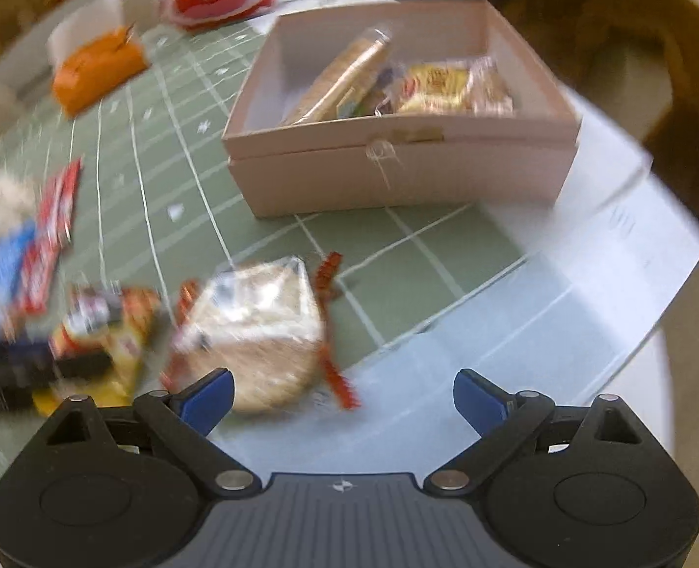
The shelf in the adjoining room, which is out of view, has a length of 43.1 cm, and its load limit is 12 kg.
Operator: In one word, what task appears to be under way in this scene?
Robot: Packing
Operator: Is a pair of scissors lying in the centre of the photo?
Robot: No, it is not.
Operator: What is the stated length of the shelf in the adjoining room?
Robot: The stated length of the shelf is 43.1 cm.
Operator: What is the true 3D distance from the red packets at [51, 239] to the spot at [108, 332]? A rough figure will do. Don't use digits.
Robot: One hundred seventy-one millimetres.
Operator: Please report the distance between the lens and the surface at [397, 56]. A rough figure will do. Don't use digits.
Robot: Three hundred one millimetres.
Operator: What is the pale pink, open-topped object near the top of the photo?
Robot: A box.
Operator: Determine whether the surface at [443, 210] is positioned at a distance of less than 300 millimetres from the camera.
Robot: Yes.
Operator: How far is the red packets at [51, 239] beyond the spot at [108, 332] as seen from the camera? A rough figure will do. Don't use digits.
Robot: Seventy-six millimetres.
